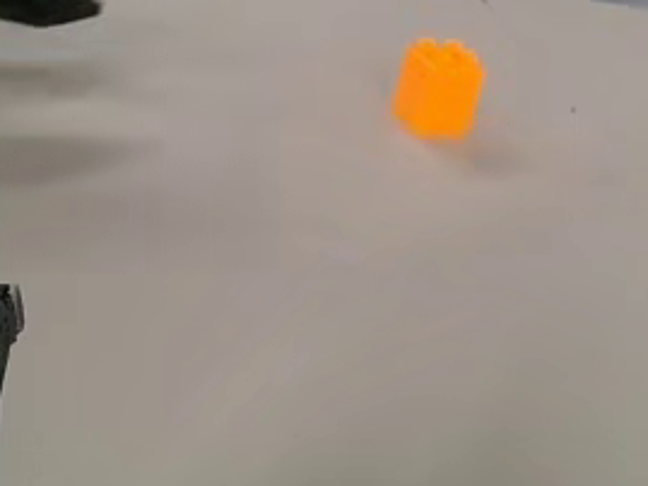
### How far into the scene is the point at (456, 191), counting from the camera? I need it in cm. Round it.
44 cm.

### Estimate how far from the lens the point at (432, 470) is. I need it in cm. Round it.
27 cm.

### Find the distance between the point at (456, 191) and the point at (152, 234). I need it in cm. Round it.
15 cm.

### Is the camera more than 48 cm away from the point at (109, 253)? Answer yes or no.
No.

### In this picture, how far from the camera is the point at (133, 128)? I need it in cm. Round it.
42 cm.

